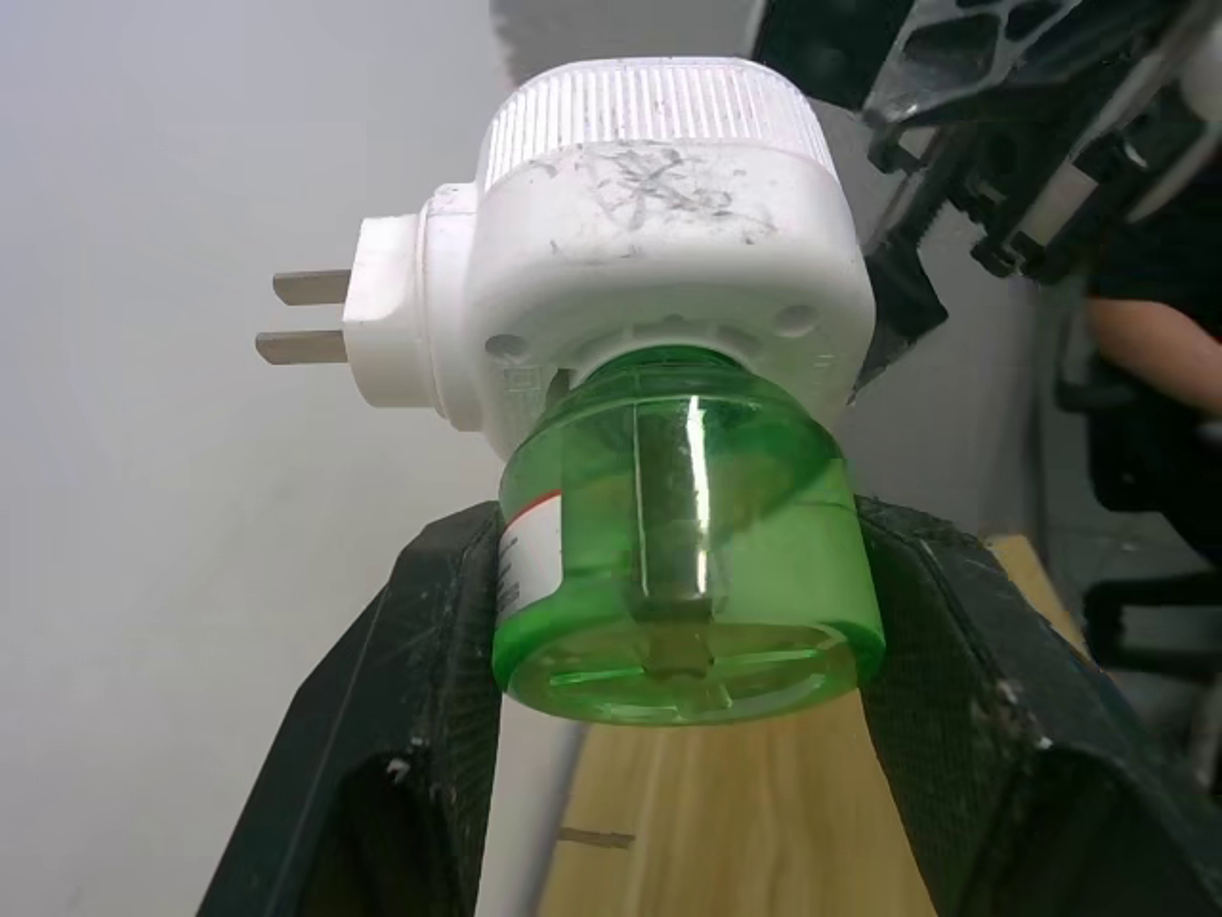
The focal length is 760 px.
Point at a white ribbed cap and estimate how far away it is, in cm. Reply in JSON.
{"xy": [697, 100], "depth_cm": 9.2}
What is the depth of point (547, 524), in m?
0.074
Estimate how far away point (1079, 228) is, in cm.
15.9
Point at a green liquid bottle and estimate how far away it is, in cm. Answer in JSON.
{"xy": [684, 583], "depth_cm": 6.6}
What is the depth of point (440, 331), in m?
0.093
